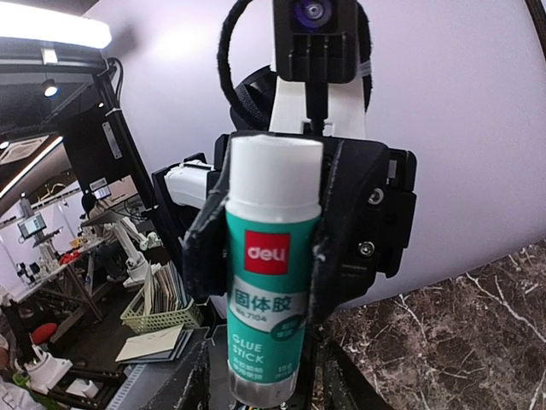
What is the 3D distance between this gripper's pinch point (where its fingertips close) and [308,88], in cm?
11.2

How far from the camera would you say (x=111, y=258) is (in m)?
3.059

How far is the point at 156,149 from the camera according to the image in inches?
24.78

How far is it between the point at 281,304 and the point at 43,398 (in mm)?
1028

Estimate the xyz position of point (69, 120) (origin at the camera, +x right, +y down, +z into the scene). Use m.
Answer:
(-0.547, -0.239, 0.669)

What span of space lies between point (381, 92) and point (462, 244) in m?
0.381

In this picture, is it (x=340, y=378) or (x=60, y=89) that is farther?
(x=60, y=89)

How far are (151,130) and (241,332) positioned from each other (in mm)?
637

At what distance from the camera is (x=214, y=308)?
750 mm

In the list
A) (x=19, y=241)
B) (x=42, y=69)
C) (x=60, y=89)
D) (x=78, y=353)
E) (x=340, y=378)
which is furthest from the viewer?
(x=19, y=241)

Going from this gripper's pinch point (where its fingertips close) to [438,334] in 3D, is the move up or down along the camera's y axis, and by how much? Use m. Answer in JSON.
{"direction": "down", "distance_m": 0.179}

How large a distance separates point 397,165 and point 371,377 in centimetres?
43.1

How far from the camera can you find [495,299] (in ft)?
1.375

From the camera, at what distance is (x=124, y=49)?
567 mm

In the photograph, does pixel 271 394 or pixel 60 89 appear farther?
pixel 60 89

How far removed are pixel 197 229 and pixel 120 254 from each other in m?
3.469

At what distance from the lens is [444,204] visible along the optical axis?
54.4 centimetres

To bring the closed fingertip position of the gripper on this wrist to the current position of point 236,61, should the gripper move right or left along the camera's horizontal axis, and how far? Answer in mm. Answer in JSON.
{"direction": "left", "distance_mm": 57}

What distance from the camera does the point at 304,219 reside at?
0.062m

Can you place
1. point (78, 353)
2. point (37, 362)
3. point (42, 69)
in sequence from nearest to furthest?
point (42, 69) < point (37, 362) < point (78, 353)

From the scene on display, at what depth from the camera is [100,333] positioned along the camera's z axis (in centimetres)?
249.4

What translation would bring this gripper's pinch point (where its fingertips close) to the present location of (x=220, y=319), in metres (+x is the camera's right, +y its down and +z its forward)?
(-0.123, 0.259, 0.663)

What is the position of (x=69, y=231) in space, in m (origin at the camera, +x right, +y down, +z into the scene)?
(-2.481, 0.322, 3.136)

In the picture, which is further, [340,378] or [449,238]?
[449,238]

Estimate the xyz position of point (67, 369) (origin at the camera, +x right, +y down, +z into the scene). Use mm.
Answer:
(-619, 513, 673)

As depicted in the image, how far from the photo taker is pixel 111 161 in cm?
74.2

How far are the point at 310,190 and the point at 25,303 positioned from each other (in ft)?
12.648
